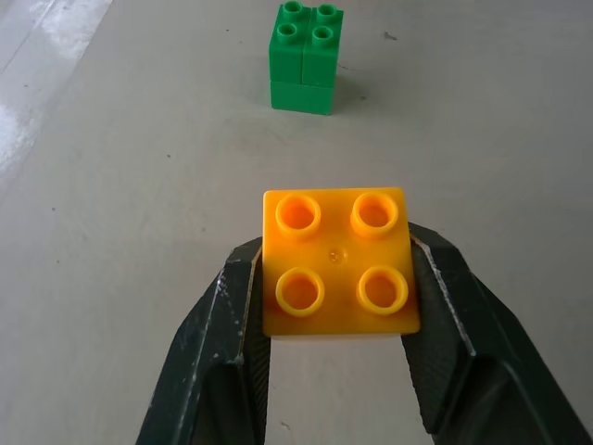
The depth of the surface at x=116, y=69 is 18.4 cm.
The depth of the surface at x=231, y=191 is 15.3 cm.
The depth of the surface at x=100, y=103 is 17.4 cm.
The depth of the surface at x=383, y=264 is 7.9 cm.
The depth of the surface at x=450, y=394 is 6.4 cm.
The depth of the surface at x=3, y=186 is 15.3 cm.
